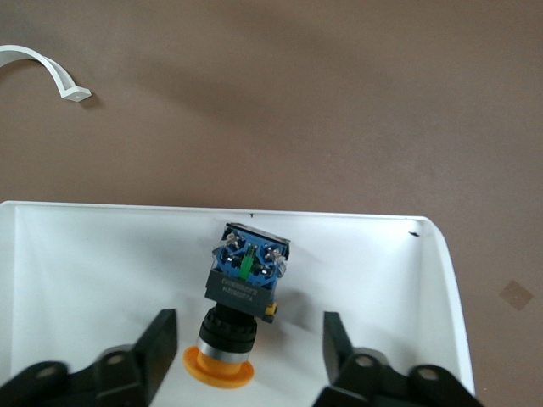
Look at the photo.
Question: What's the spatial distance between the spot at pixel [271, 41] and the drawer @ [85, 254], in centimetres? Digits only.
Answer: 33

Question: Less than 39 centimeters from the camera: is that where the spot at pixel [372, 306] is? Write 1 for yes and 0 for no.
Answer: 1

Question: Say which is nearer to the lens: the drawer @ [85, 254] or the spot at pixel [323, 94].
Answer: drawer @ [85, 254]

